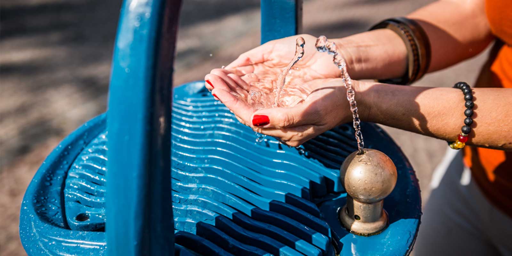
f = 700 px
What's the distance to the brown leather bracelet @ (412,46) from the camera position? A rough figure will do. 0.74m
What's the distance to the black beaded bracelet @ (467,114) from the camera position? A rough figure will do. 0.64m
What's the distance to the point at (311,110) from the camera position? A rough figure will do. 0.64m
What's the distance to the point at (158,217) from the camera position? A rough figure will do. 0.53m
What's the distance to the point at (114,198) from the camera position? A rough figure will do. 0.52m
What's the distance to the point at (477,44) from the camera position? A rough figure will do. 0.80m
